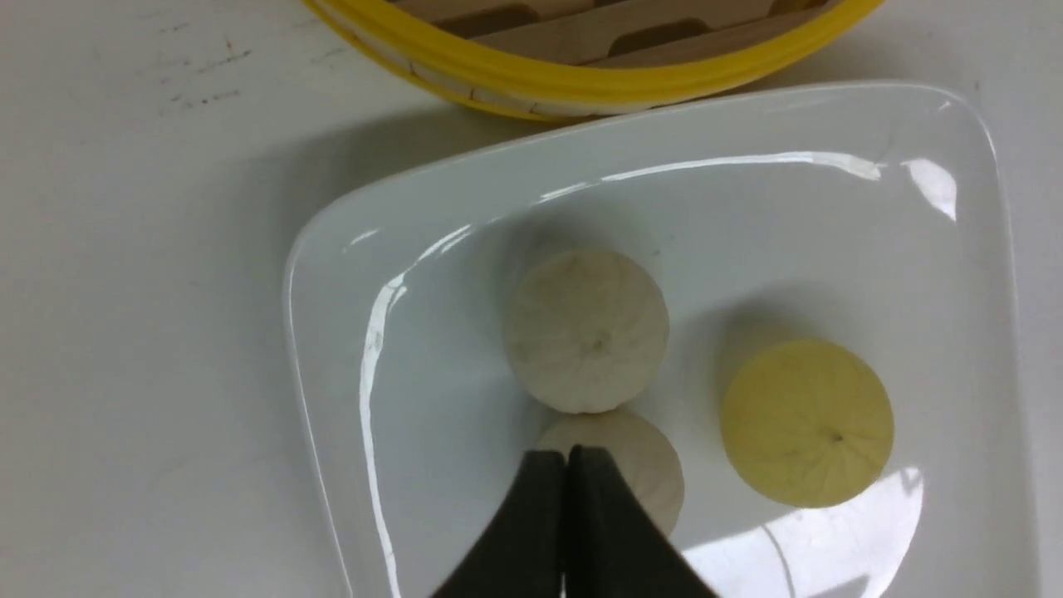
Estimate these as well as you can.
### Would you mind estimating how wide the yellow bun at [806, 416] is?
5.1 cm

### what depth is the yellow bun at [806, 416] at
22.7 cm

